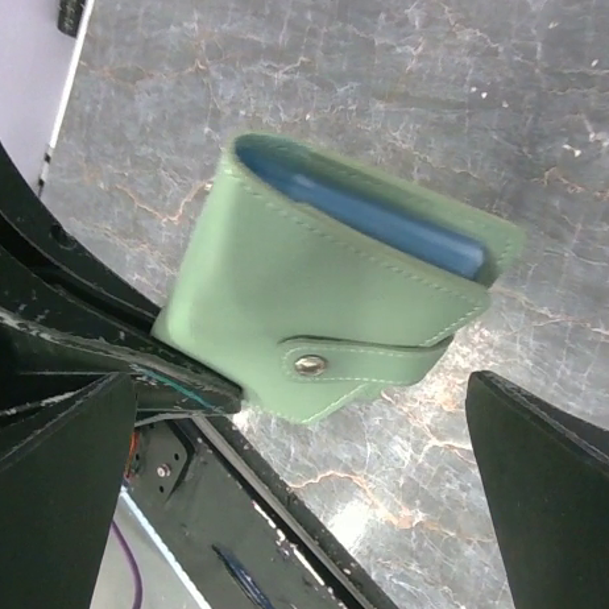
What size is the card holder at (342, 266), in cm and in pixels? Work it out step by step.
Actual size ≈ 7.5 cm
Opposite edges: (192, 239), (450, 341)
Size in the image = √((450 - 192)² + (341 - 239)²) = 277 px
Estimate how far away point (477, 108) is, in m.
0.313
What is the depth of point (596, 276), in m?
0.283
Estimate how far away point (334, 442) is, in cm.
39.2
